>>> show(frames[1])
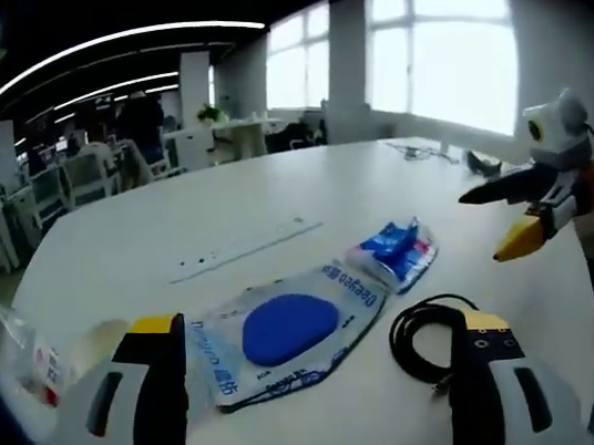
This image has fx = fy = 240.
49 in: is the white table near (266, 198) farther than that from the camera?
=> no
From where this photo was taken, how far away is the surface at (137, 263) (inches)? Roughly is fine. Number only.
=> 13
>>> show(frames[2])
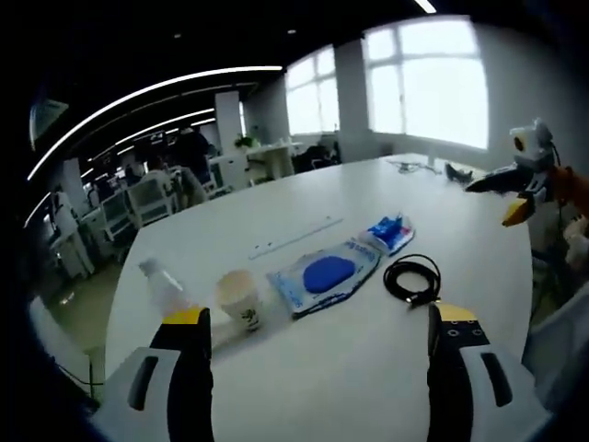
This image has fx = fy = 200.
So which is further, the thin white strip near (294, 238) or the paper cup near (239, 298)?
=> thin white strip
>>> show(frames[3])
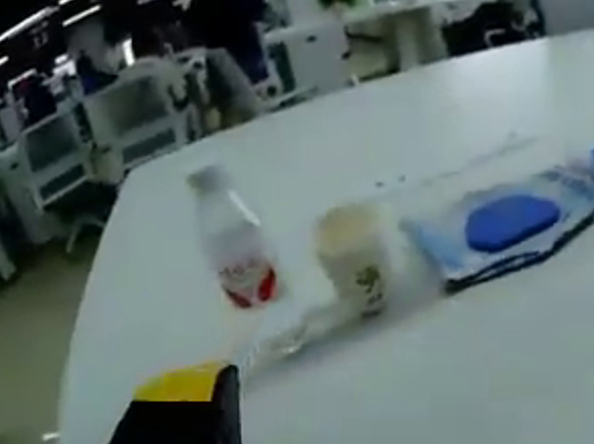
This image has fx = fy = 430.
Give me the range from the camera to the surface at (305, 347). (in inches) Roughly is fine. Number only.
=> 15
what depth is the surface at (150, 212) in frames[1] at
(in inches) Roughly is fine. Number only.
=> 20
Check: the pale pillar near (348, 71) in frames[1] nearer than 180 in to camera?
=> yes
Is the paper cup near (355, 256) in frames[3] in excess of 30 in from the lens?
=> no
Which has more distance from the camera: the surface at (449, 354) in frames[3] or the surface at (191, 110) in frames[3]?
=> surface at (191, 110) in frames[3]
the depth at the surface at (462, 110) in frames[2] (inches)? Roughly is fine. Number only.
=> 56
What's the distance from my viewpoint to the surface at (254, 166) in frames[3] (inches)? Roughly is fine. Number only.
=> 31
